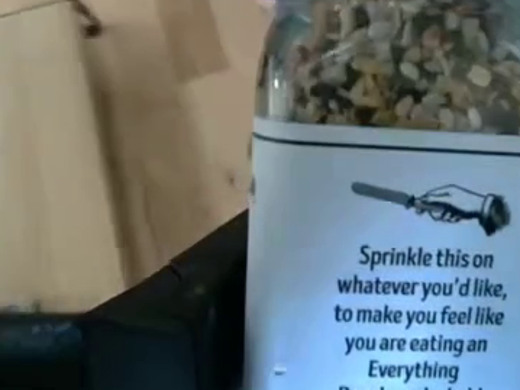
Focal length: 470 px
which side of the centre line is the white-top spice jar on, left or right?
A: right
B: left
A
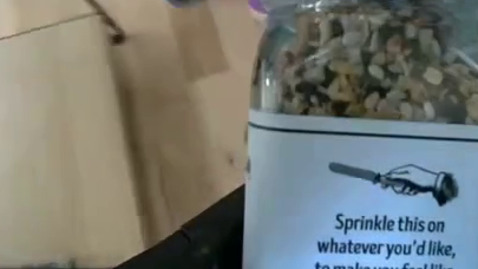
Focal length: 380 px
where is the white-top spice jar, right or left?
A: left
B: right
B
